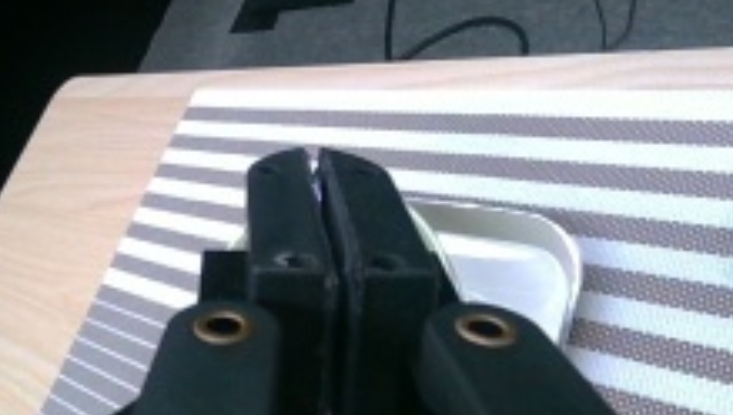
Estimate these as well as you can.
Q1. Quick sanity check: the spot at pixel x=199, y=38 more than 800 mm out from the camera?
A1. Yes

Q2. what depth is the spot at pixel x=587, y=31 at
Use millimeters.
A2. Roughly 1208 mm.

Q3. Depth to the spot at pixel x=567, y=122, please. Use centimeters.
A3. 34.5 cm.

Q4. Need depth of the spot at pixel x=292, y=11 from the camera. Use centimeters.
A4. 160.9 cm or so.

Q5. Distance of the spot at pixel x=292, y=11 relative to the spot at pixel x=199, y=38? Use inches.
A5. About 9.9 in apart.

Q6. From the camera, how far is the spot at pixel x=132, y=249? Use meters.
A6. I'd say 0.457 m.

